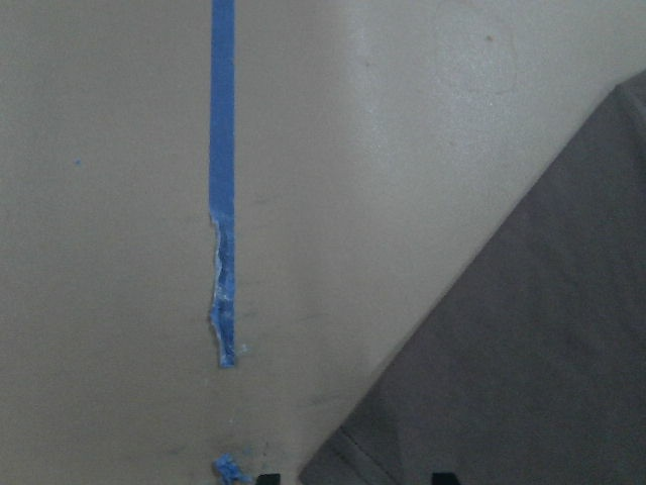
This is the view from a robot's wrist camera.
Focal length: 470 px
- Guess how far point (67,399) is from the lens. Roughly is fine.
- Approximately 166 mm
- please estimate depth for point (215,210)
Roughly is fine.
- Approximately 187 mm
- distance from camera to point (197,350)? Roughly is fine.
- Approximately 174 mm
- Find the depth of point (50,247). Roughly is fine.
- Approximately 178 mm
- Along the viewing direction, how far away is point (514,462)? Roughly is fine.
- Approximately 176 mm
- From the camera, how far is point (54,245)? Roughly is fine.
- Approximately 178 mm
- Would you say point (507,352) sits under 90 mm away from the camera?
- No
